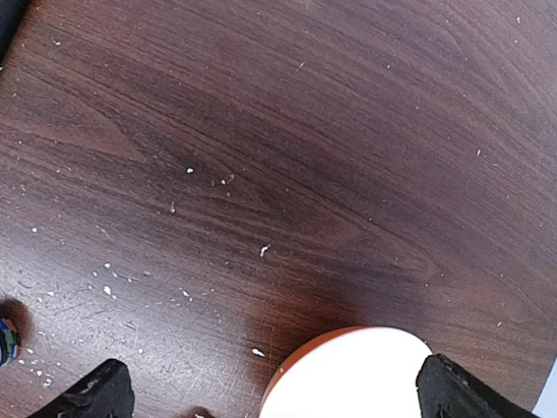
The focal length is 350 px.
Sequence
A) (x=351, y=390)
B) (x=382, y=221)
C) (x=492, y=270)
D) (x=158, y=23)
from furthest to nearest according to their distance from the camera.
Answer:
(x=492, y=270) → (x=382, y=221) → (x=158, y=23) → (x=351, y=390)

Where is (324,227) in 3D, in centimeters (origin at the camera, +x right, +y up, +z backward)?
(3.0, -1.2, -22.3)

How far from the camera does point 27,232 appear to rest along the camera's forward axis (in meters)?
0.179

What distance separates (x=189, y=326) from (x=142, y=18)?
0.204 meters

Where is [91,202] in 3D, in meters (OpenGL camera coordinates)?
(-0.113, 0.003, -0.189)

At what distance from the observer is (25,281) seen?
17.8 cm

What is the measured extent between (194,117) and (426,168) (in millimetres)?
169

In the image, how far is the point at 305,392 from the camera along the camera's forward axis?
0.164 metres

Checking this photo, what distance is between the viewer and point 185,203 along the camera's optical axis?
203 millimetres

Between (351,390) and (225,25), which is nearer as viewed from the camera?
(351,390)

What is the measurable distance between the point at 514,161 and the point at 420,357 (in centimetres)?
20.8

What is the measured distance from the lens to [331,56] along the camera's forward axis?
0.224m

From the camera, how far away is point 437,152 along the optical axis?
0.245m

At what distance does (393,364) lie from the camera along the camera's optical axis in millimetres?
177

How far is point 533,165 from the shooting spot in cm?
27.6

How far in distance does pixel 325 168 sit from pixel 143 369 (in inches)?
7.04

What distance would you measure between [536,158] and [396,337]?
24.9 centimetres

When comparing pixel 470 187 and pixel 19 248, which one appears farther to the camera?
pixel 470 187

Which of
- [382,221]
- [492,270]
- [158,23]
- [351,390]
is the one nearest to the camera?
[351,390]

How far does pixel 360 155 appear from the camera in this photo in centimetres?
22.9

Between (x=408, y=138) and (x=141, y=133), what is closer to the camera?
(x=141, y=133)

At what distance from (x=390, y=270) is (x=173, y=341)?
15.6 cm

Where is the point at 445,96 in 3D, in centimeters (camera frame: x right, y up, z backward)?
(13.6, 9.0, -24.7)
